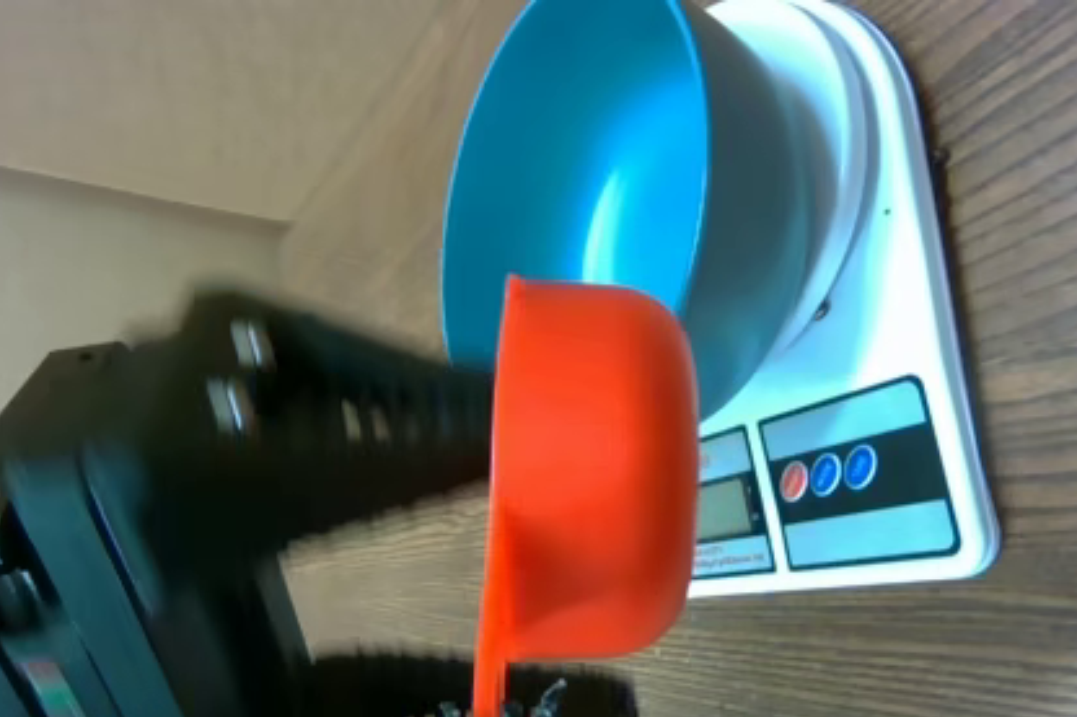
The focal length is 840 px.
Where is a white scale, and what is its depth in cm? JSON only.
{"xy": [845, 495], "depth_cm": 28.0}
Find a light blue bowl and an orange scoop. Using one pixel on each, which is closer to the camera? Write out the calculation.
Light blue bowl: pixel (632, 182), depth ≈ 34.3 cm
Orange scoop: pixel (596, 392), depth ≈ 9.6 cm
Compare the depths: 9.6 < 34.3
Answer: orange scoop
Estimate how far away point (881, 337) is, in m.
0.265
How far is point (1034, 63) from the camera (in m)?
0.247
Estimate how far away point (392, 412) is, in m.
0.145
